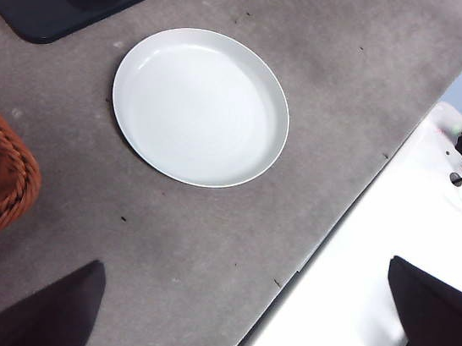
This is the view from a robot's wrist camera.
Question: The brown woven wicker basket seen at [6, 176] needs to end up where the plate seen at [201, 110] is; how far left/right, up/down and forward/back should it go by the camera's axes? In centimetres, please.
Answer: right by 13.1cm, up by 7.1cm, forward by 12.5cm

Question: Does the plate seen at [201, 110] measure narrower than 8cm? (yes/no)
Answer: no

